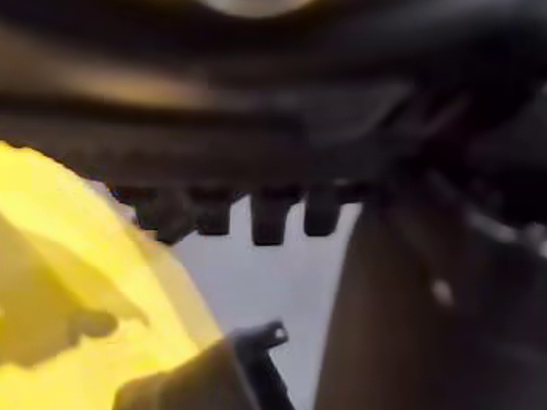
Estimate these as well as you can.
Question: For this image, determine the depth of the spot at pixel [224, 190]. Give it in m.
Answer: 0.080 meters from the camera.

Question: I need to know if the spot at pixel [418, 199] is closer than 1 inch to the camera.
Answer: No

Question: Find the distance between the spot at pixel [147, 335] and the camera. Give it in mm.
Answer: I'd say 211 millimeters.

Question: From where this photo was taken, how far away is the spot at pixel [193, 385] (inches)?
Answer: Looks like 3.6 inches.

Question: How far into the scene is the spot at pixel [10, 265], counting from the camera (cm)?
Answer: Approximately 14.9 centimeters.

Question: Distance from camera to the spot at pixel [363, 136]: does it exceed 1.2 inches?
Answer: Yes

